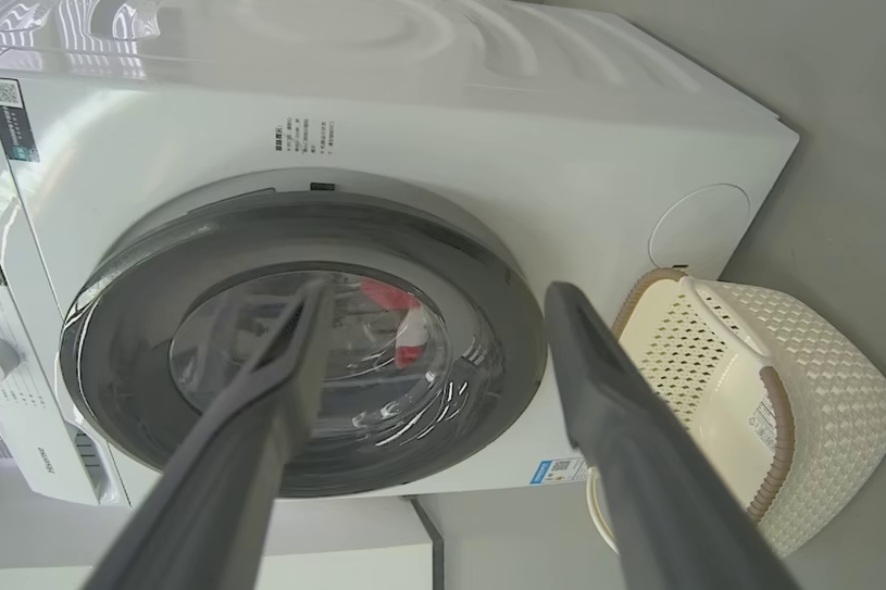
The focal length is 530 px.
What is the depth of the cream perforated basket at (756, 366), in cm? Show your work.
Physical span ≈ 22.1 cm
Edge pixels: (686, 273), (854, 496)
Span in the image = √((854 − 686)² + (496 − 273)²) = 279 px
Depth = focal length × physical span / span in the image = 530 × 22.1 / 279 = 42.0 cm
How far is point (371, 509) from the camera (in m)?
2.208
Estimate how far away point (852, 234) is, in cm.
47.7
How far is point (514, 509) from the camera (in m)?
1.291
